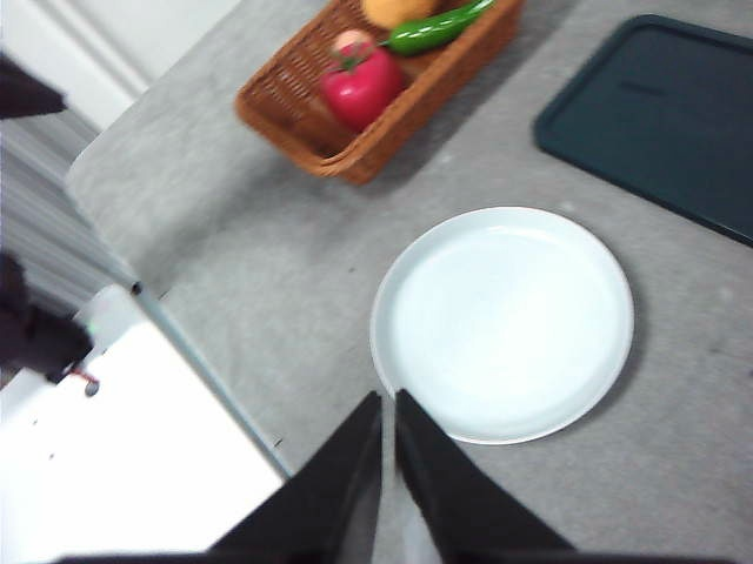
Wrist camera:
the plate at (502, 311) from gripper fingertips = 0.287 m
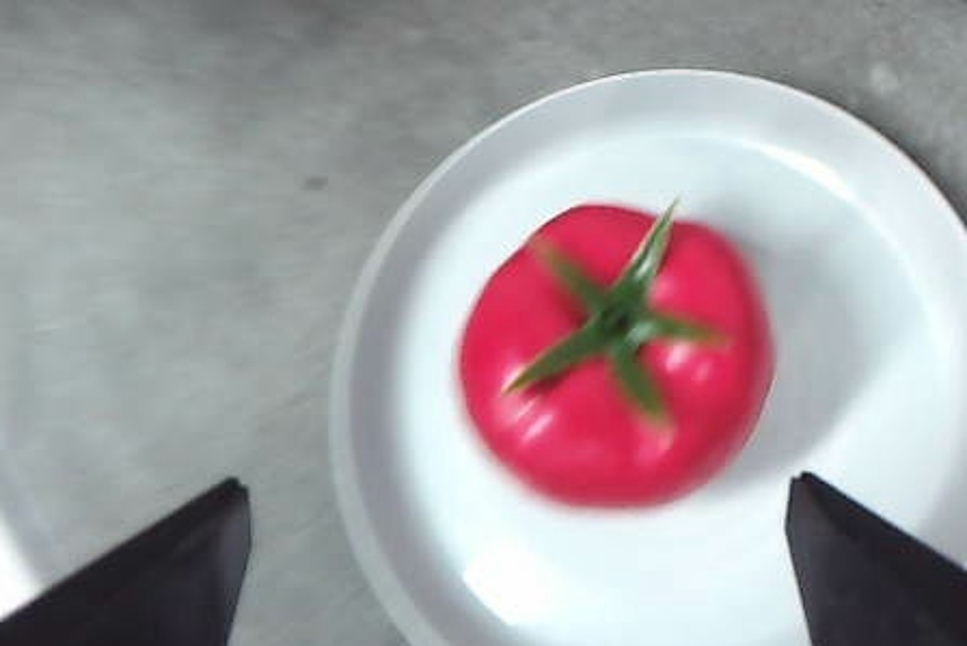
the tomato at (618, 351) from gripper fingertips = 0.113 m
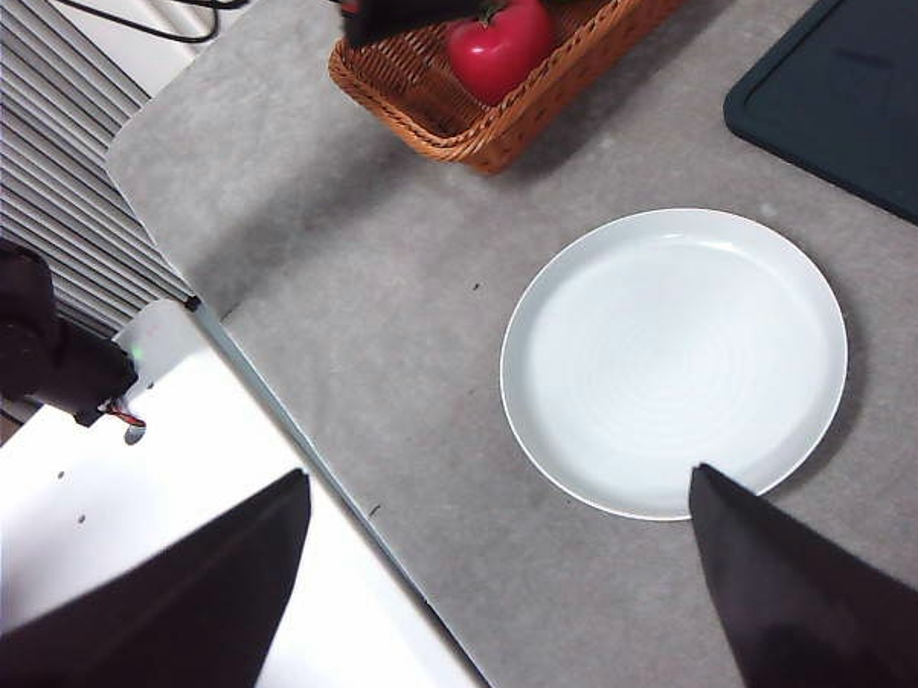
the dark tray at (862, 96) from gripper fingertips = 0.401 m
